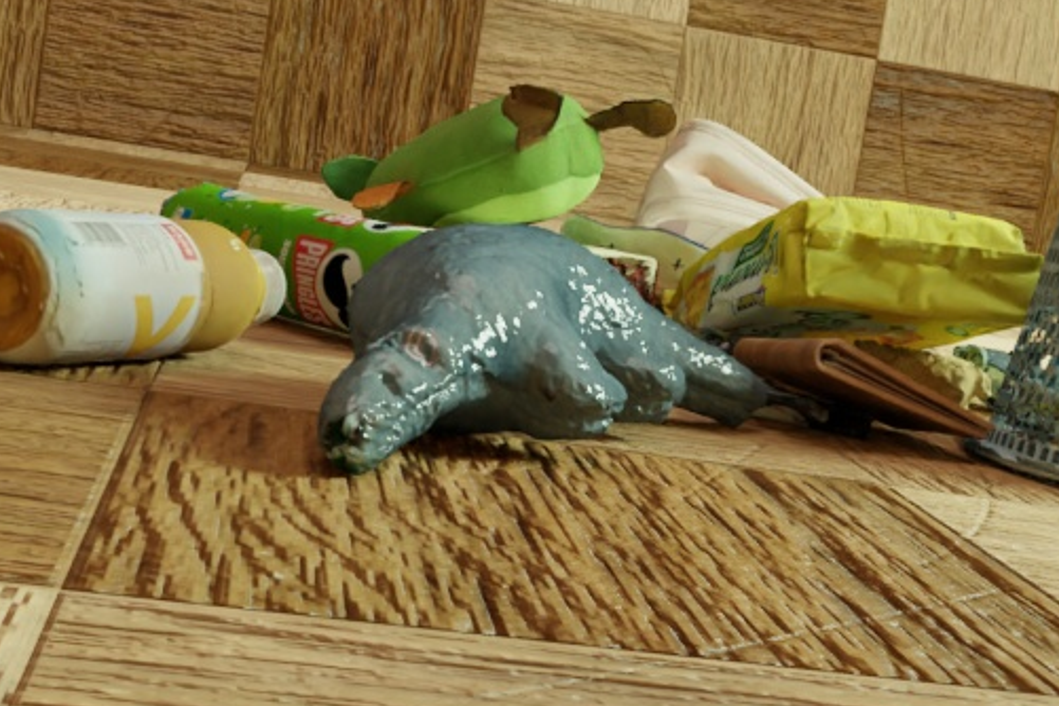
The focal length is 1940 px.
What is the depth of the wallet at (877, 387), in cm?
103.9
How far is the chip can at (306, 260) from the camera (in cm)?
112.4
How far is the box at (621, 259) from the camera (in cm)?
124.2
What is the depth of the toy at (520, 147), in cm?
129.7
